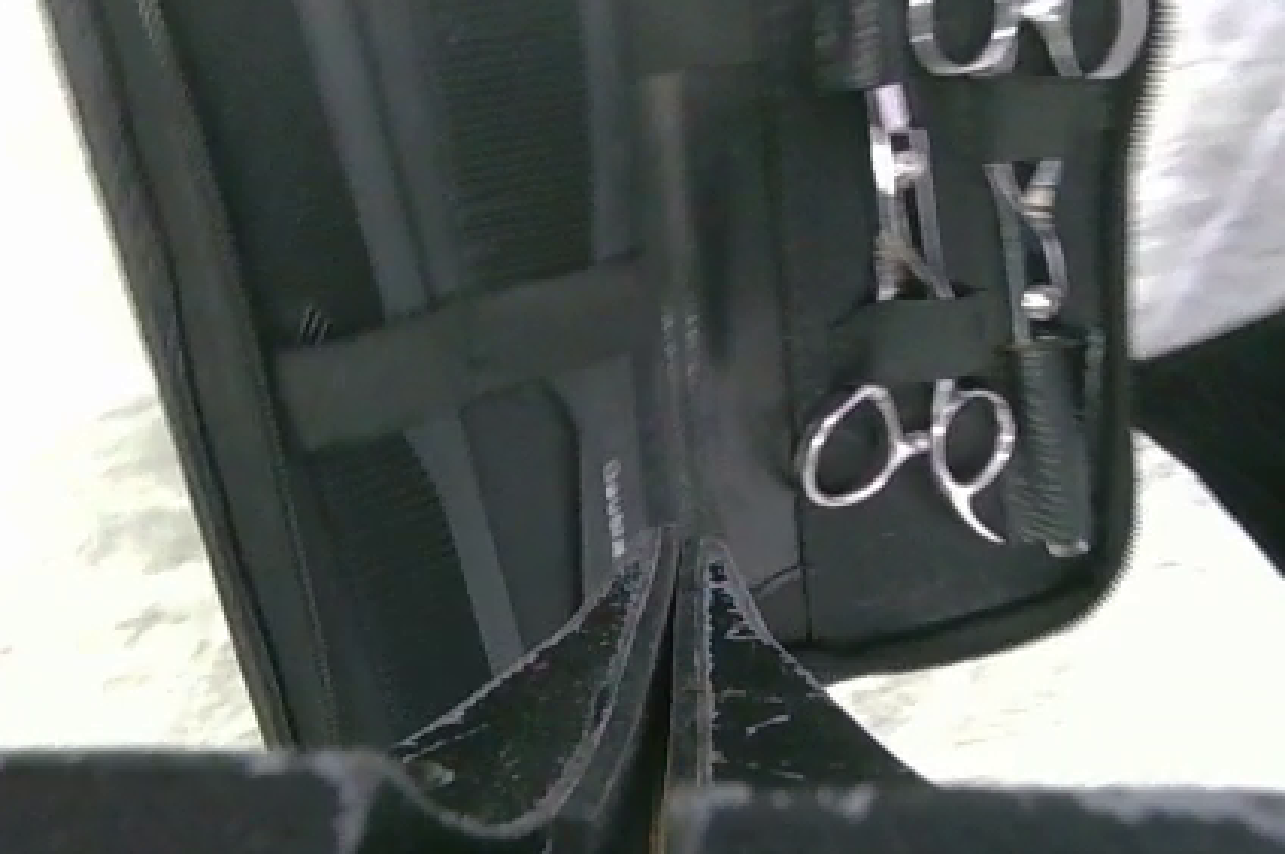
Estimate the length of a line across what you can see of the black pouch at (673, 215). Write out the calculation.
True span ≈ 21.9 cm
Edge pixels: (107, 215), (1125, 215)
Apparent span = 1125 - 107 = 1018 px
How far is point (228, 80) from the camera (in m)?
0.20
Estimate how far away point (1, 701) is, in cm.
22.1
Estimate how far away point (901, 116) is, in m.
0.26
